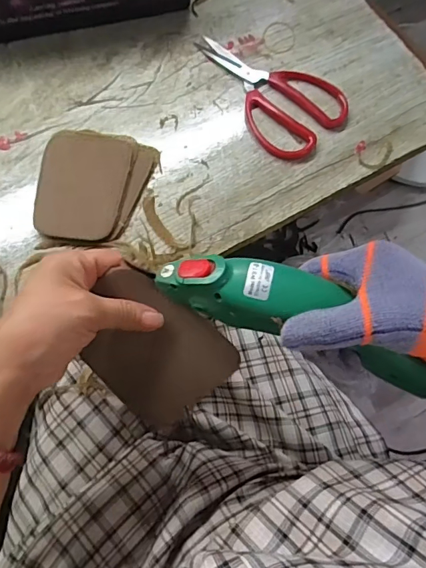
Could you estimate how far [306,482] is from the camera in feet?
0.936

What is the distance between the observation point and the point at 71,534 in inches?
13.42

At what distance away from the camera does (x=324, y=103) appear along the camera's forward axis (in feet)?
1.655

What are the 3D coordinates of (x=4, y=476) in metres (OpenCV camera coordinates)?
(-0.125, 0.116, 0.270)

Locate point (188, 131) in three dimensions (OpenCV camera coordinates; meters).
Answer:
(-0.026, -0.165, 0.487)

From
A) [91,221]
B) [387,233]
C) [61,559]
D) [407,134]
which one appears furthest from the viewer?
[387,233]

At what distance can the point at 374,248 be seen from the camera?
0.284 metres

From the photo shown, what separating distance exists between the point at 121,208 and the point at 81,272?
0.165m

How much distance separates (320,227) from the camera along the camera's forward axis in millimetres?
1059

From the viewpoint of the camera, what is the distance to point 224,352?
0.320 meters

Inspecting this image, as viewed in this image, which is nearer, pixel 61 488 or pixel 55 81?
pixel 61 488

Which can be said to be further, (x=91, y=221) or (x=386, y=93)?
(x=386, y=93)

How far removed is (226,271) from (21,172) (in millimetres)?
293

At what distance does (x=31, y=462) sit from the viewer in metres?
0.389

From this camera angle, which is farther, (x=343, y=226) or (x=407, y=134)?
(x=343, y=226)

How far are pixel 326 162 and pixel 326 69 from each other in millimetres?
131

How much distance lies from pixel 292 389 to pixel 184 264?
21.9 centimetres

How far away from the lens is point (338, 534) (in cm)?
25.0

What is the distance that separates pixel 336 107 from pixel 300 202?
128mm

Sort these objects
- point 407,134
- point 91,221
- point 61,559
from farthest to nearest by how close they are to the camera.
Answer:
point 407,134 → point 91,221 → point 61,559

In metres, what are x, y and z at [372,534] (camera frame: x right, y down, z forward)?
(0.085, 0.134, 0.240)

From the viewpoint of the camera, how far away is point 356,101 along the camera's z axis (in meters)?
0.513

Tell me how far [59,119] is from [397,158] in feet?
1.202
